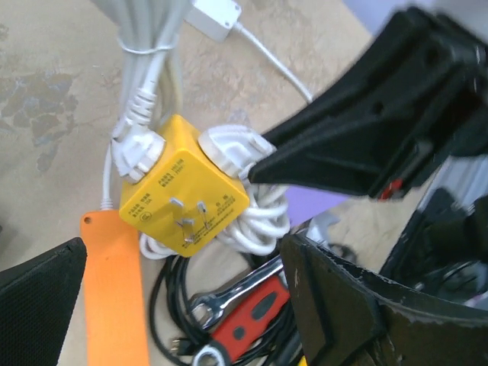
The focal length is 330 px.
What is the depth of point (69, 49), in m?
0.37
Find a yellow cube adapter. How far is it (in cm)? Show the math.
Pixel: (184, 202)
Opposite edges: (141, 230), (210, 160)
Span in the image = √((210 − 141)² + (230 − 160)²) = 98 px
Actual span ≈ 6.0 cm
Distance from the camera = focal length × actual span ÷ span in the image = 330 × 6.0 ÷ 98 = 20.2 cm
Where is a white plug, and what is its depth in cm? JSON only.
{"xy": [213, 15], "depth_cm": 42.0}
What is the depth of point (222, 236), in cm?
23.1
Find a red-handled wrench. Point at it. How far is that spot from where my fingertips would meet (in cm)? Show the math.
Where the fingertips would meet: at (188, 239), depth ≈ 14.8 cm
Red-handled wrench: at (242, 327), depth ≈ 32.4 cm
Forward = object depth − fingertip depth = 32.4 − 14.8 = 17.6 cm
Right of the fingertips ≈ 4.4 cm
Down from the fingertips ≈ 11.6 cm
Total distance = √(forward² + right² + down²) = √(17.6² + 4.4² + 11.6²) = 21.5 cm
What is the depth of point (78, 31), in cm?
37.9
